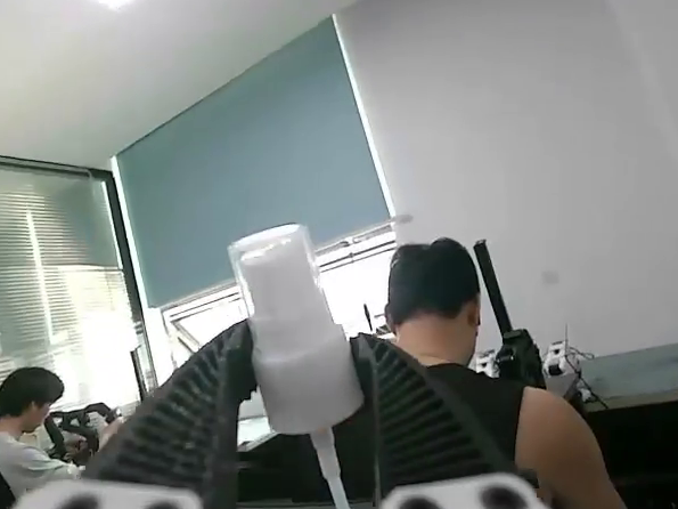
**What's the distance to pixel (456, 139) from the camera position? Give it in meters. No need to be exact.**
It's 2.25 meters away.

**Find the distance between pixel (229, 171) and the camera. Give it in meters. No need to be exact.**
It's roughly 2.99 meters from the lens.

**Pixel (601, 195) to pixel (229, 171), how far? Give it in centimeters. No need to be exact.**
I'd say 195 centimeters.

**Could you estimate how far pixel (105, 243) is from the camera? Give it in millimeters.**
Roughly 3640 millimeters from the viewpoint.

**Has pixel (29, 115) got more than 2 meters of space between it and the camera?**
Yes.

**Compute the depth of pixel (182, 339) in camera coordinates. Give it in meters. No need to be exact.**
Close to 3.40 meters.

